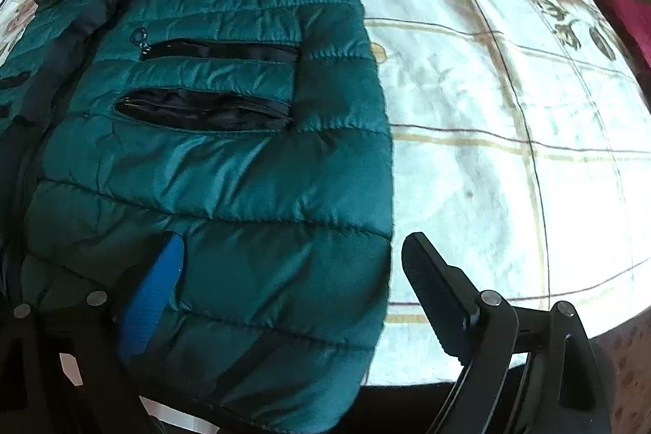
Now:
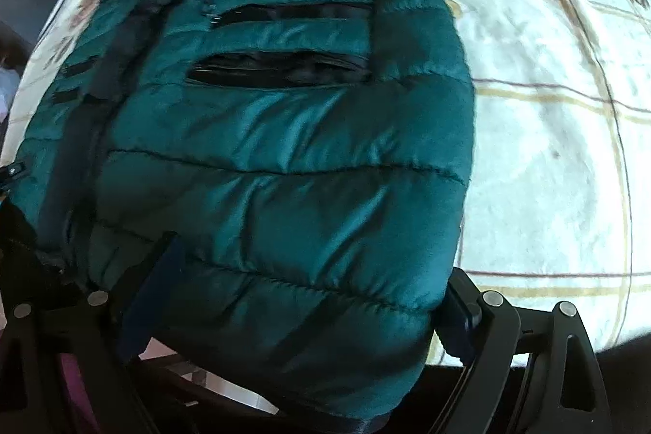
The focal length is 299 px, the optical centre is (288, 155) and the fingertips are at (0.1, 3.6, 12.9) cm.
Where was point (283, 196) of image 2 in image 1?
[212, 244]
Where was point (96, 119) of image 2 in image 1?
[26, 143]
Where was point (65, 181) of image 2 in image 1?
out of view
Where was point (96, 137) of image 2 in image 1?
[26, 163]
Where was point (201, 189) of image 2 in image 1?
[131, 228]
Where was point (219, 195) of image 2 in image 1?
[149, 236]
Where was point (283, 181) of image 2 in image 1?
[211, 228]
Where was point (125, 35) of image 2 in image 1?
[59, 54]
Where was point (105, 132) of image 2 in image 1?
[35, 158]
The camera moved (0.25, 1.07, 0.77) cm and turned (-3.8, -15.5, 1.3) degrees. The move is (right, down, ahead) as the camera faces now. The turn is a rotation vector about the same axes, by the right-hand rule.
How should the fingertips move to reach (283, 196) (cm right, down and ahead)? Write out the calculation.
In image 1: (212, 244)
Lens distortion: too large to triangulate
Depth ~ 11.0 cm
Right of the camera = (x - centre x) * depth / focal length = (283 - 288) * 11.0 / 299 = -0.2 cm
Down from the camera = (y - centre y) * depth / focal length = (196 - 155) * 11.0 / 299 = 1.5 cm
From the fingertips = (right, down, depth) - fingertips = (-0.2, 1.5, 11.0) - (0.1, 3.6, 12.9) = (-0.3, -2.1, -1.9) cm
Between the fingers? no
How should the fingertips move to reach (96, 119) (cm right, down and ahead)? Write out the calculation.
In image 1: (26, 143)
Lens distortion: too large to triangulate
Depth ~ 19.4 cm
Right of the camera ~ -14.7 cm
Down from the camera ~ -2.8 cm
From the fingertips = (right, down, depth) - fingertips = (-14.7, -2.8, 19.4) - (0.1, 3.6, 12.9) = (-14.8, -6.4, 6.5) cm
Between the fingers? no
